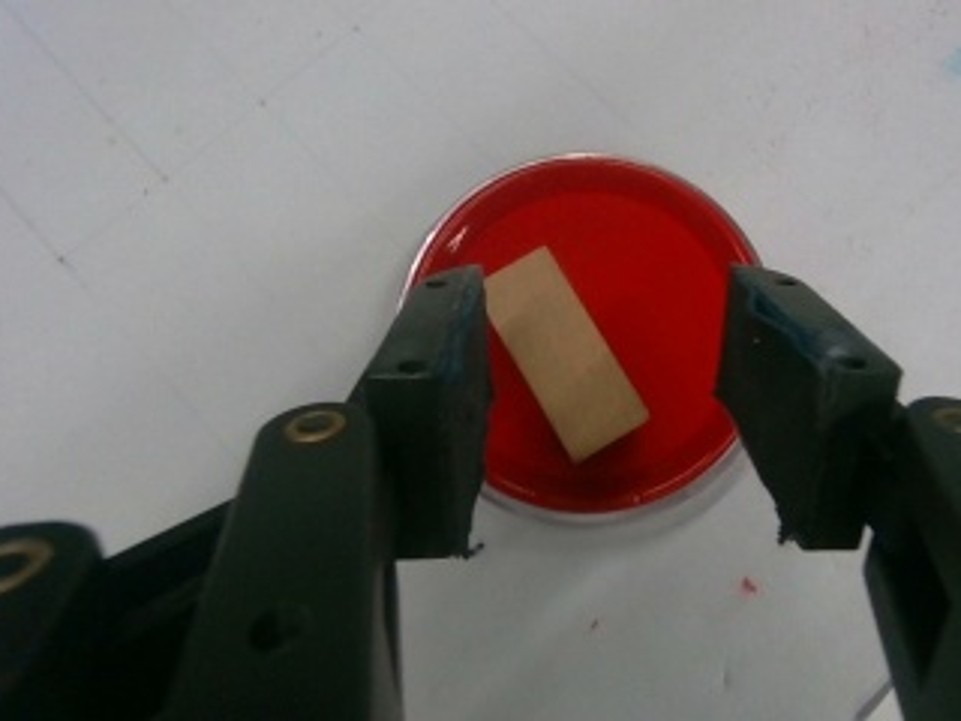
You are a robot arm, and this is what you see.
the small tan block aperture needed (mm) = 15
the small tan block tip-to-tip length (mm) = 33
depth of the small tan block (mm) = 110
